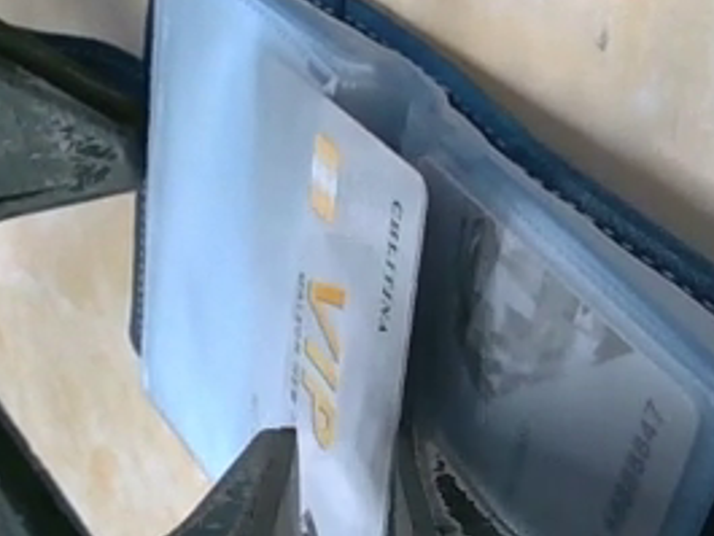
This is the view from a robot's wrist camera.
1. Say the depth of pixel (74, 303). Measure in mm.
around 297 mm
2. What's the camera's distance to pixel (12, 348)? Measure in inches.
around 13.8 in
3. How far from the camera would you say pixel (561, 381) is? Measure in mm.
around 128 mm
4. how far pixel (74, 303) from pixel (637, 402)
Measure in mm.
around 205 mm
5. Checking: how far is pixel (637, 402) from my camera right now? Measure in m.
around 0.119 m
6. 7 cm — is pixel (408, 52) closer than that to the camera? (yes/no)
no
